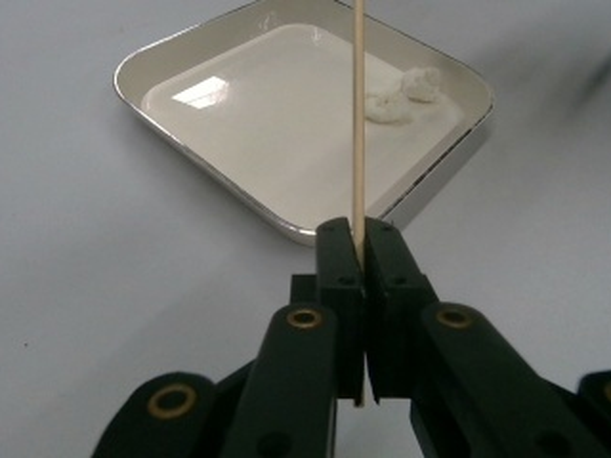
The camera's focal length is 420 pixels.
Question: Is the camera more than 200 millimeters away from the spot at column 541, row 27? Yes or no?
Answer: Yes.

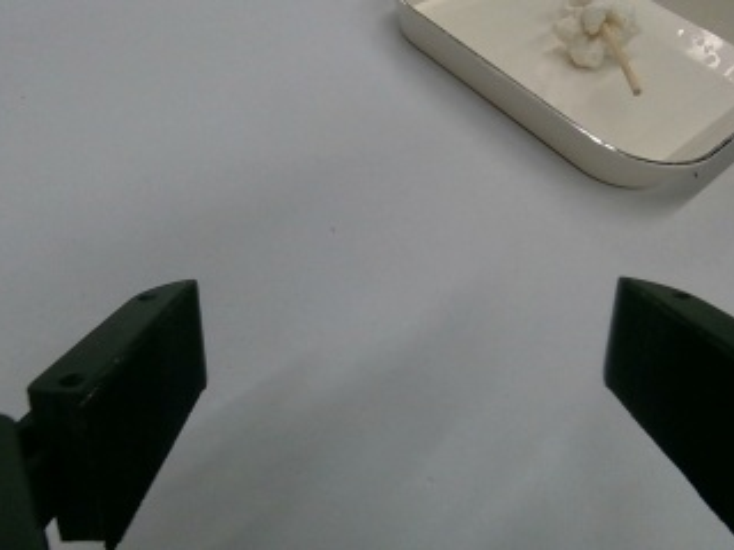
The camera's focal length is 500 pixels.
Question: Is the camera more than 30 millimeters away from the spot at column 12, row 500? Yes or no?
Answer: Yes.

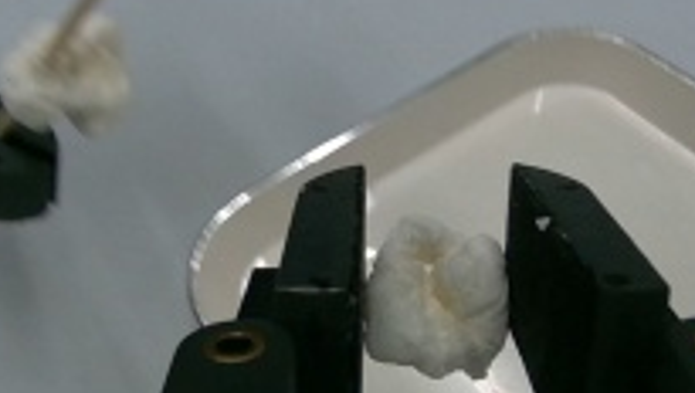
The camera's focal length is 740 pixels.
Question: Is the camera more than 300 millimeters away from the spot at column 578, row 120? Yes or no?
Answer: No.

